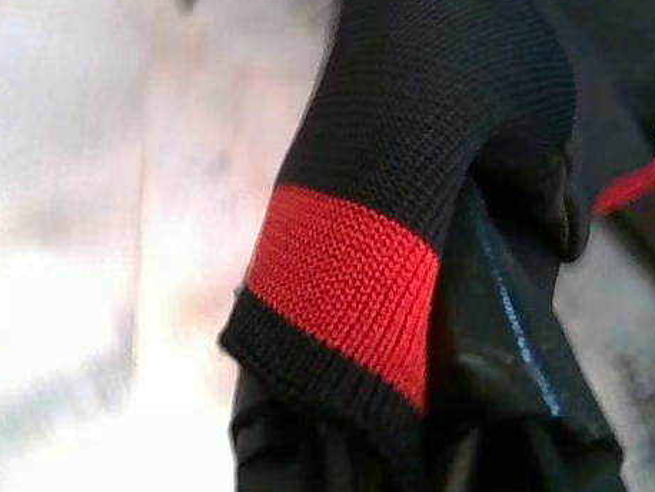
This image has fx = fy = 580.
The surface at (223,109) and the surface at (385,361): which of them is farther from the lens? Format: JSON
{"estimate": "surface at (223,109)"}
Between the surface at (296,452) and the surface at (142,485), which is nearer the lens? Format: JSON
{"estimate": "surface at (296,452)"}
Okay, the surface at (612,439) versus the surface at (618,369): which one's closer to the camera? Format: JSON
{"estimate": "surface at (612,439)"}
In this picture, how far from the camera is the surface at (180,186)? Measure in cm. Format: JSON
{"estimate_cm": 83}
